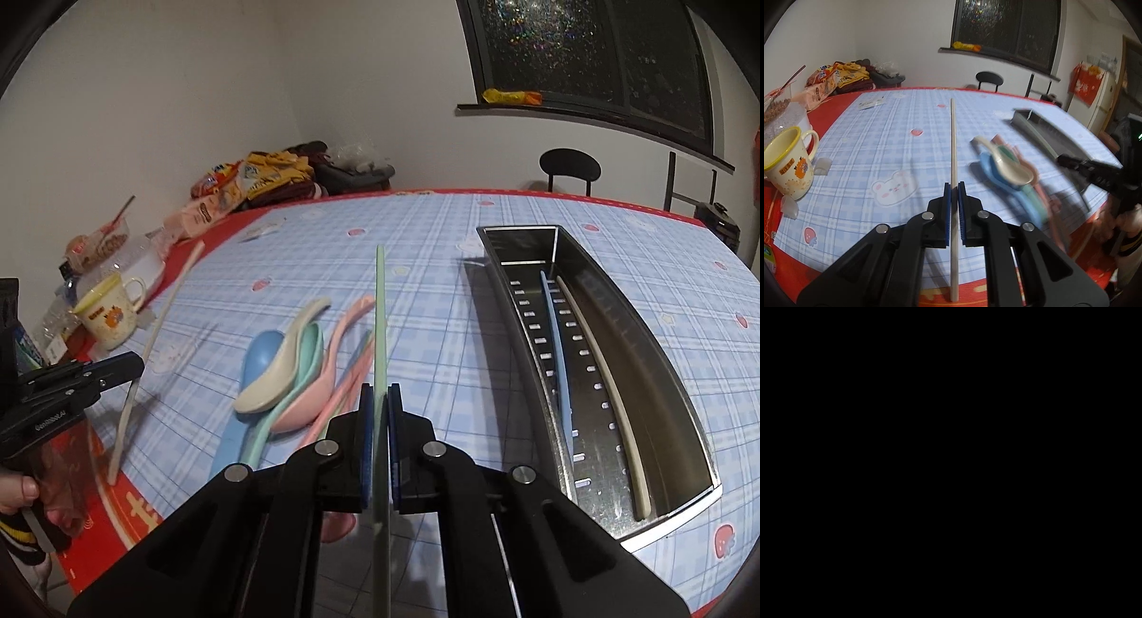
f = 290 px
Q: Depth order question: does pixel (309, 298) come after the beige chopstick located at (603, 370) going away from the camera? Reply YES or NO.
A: YES
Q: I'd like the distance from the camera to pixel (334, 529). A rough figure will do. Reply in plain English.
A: Depth: 12 centimeters.
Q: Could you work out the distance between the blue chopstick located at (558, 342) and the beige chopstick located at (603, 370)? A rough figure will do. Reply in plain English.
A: About 4 centimeters.
